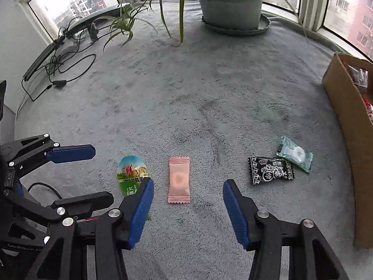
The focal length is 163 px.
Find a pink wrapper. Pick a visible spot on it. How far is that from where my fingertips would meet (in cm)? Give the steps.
Where the fingertips would meet: pixel (187, 185), depth ≈ 12.9 cm
Pink wrapper: pixel (179, 180), depth ≈ 16.0 cm
Forward = object depth - fingertip depth = 16.0 - 12.9 = 3.1 cm
Right of the fingertips ≈ -0.8 cm
Down from the fingertips ≈ 0.4 cm
Distance = sqrt(forward^2 + right^2 + down^2) = sqrt(3.1^2 + (-0.8)^2 + 0.4^2) = 3.2 cm
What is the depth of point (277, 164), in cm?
14.2
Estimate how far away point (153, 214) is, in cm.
15.3
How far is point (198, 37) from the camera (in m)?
0.27
